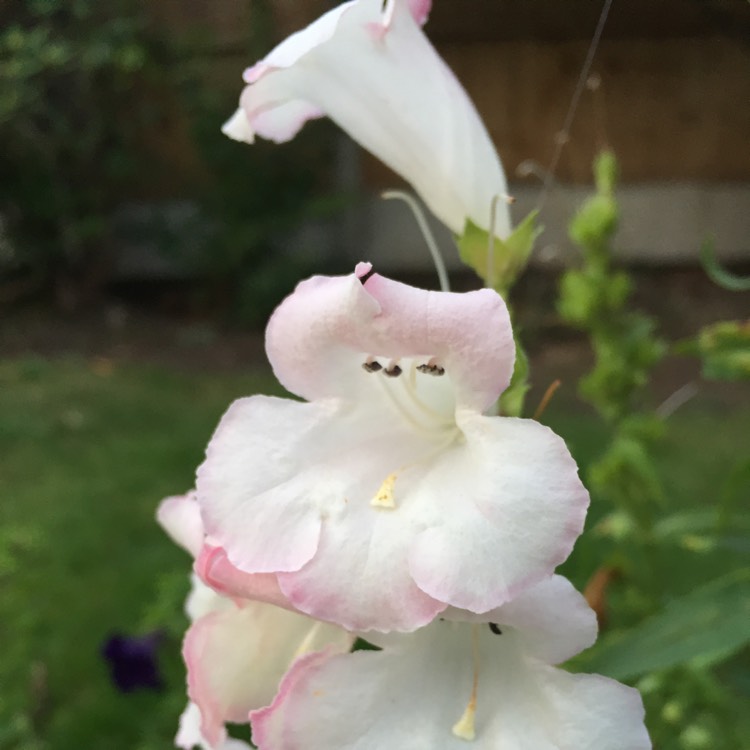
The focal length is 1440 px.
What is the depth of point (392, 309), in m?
0.143
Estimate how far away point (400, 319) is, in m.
0.143
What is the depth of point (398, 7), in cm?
16.8
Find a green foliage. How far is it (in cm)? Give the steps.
Location: (606, 305)
Opposite edges: (598, 157), (620, 419)
Apparent size = sqrt((620 - 598)^2 + (419 - 157)^2) = 263 px
True size ≈ 4.6 cm
Depth = focal length * true size / apparent size = 1440 * 4.6 / 263 = 25.2 cm
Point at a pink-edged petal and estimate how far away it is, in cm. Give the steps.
Location: (388, 332)
Opposite edges: (266, 332), (512, 342)
Apparent size = sqrt((512 - 266)^2 + (342 - 332)^2) = 246 px
True size ≈ 2.5 cm
Depth = focal length * true size / apparent size = 1440 * 2.5 / 246 = 14.6 cm
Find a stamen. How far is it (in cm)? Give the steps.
Location: (471, 706)
Opposite edges: (465, 739), (478, 626)
Apparent size = sqrt((478 - 465)^2 + (739 - 626)^2) = 114 px
True size ≈ 1.2 cm
Depth = focal length * true size / apparent size = 1440 * 1.2 / 114 = 15.2 cm
